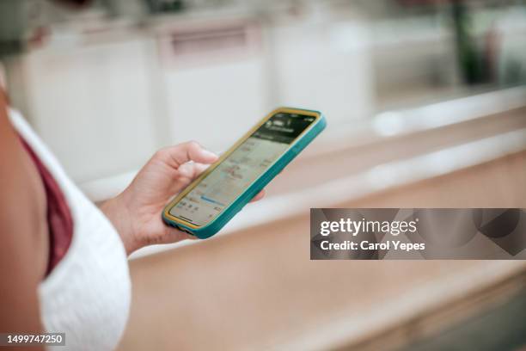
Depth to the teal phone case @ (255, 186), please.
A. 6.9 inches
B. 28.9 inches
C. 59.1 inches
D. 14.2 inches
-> B. 28.9 inches
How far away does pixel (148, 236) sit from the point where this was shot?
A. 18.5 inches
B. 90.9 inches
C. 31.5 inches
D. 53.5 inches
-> C. 31.5 inches
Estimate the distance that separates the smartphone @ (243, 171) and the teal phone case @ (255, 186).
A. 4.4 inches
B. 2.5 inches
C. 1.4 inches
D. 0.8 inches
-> C. 1.4 inches
